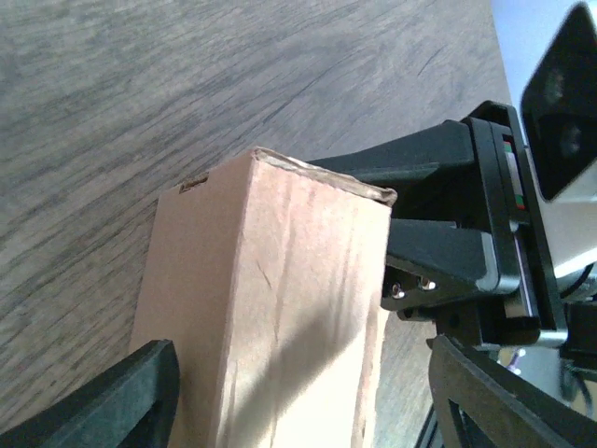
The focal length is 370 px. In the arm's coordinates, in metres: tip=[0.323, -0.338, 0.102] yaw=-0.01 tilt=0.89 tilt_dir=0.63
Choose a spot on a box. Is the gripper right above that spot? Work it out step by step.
Box: pixel (264, 274)
Going straight down, the gripper lands at: (304, 360)
Error right in the image ≈ -0.012 m
Error up in the image ≈ 0.023 m
Image right, in the arm's axes = (cos(yaw), sin(yaw)) = (cos(-0.01), sin(-0.01)) = (1.000, -0.010)
Image up, in the arm's axes = (-sin(yaw), cos(yaw)) = (0.010, 1.000)
Move = error right × image right + error up × image up = -0.012 × (1.000, -0.010) + 0.023 × (0.010, 1.000) = (-0.012, 0.023) m
Target = tip + move = (0.323, -0.338) + (-0.012, 0.023) = (0.311, -0.315) m
Length of the move = √((-0.012)² + 0.023²) = 0.026 m
Lined up (within 0.02 m)? 0.026 ≥ 0.02, so no
